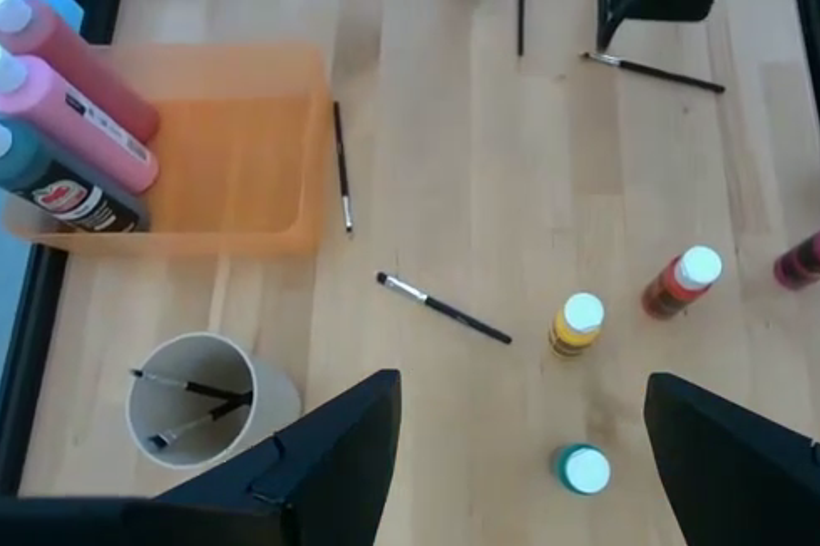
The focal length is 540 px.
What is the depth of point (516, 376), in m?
0.459
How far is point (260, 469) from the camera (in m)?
0.065
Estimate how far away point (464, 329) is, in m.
0.471
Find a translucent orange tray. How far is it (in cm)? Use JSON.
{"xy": [241, 143], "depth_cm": 52.9}
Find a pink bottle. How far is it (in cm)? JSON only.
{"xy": [29, 94], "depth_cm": 38.6}
